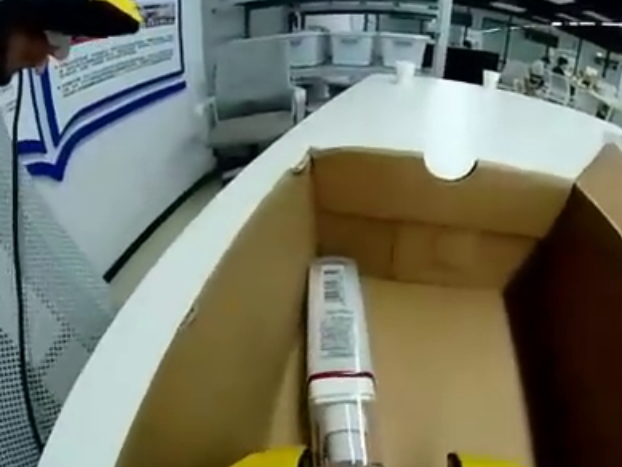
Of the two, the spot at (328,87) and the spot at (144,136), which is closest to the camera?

the spot at (144,136)

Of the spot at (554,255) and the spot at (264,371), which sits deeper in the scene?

the spot at (554,255)

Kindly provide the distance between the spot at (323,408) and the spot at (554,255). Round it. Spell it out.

six inches

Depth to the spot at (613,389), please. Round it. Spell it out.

three inches

